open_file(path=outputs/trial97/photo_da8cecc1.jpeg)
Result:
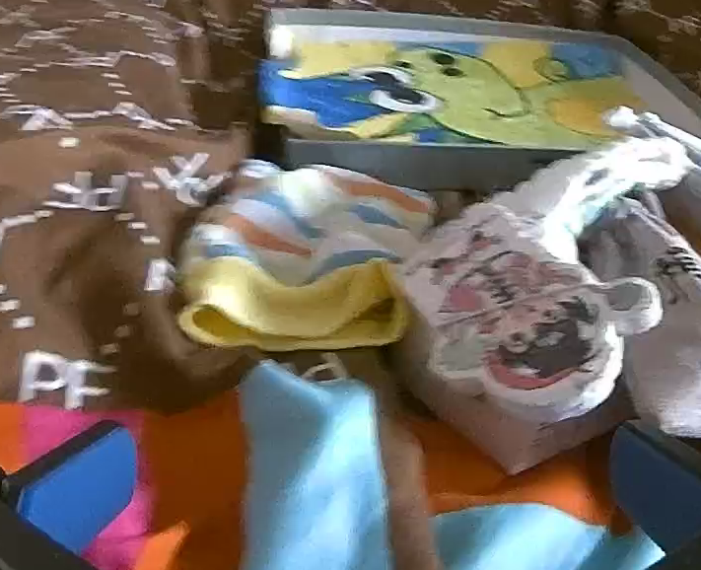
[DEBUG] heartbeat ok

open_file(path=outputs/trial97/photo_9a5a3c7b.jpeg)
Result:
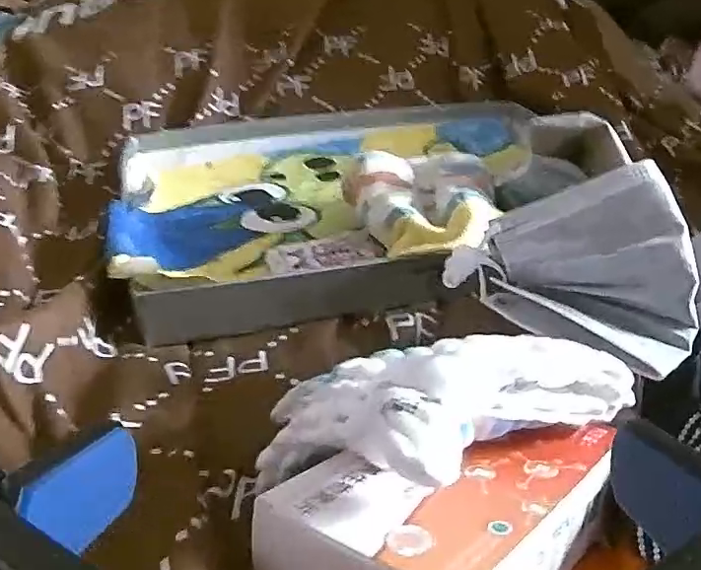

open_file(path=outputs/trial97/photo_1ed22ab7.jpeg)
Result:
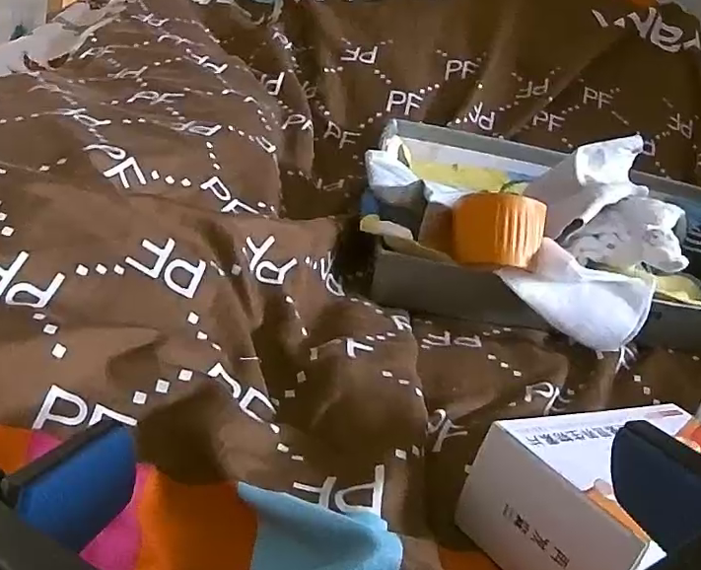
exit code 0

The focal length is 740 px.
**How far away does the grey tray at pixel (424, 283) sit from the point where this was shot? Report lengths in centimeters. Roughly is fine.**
43

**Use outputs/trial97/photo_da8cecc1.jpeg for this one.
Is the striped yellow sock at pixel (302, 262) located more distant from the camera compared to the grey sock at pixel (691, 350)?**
yep

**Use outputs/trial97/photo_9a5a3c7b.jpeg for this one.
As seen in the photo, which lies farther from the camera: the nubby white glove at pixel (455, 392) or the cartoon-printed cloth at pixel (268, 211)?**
cartoon-printed cloth

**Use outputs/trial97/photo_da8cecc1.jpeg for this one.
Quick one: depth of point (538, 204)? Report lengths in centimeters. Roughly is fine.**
30

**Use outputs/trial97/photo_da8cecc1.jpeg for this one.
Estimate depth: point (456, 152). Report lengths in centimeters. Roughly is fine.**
46

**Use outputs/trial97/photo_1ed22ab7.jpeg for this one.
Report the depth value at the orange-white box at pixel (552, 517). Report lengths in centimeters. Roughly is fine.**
23

